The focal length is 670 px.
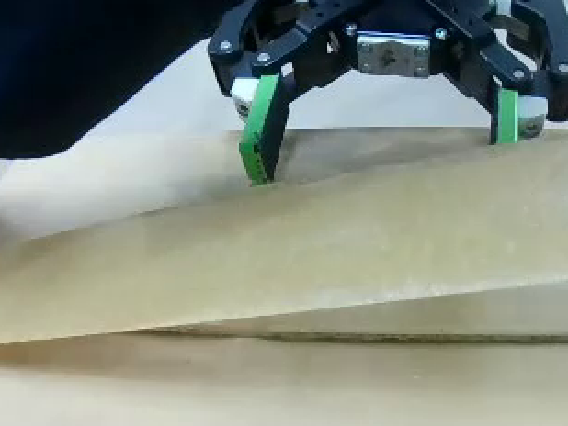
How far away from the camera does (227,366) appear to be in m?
0.198

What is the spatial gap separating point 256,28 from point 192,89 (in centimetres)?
31.2

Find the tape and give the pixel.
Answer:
[451,245]

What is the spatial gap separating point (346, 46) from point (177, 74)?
1.249 feet

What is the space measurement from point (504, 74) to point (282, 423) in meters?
0.160

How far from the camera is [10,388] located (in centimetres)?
19.2

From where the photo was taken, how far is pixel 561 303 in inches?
7.93

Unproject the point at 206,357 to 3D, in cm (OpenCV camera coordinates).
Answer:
(-2.4, 4.4, 20.2)

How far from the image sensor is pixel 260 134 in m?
0.258

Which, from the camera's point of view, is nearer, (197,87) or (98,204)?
(98,204)

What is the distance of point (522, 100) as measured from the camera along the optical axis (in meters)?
0.247

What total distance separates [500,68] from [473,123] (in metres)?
0.246

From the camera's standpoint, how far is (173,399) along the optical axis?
0.189 metres

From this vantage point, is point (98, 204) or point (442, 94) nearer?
point (98, 204)

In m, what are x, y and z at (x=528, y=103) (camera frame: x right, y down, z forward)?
(0.095, -0.044, 0.246)

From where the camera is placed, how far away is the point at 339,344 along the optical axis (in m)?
0.200

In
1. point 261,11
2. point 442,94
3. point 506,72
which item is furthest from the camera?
point 442,94

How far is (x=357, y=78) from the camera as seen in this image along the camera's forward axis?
57.5 centimetres
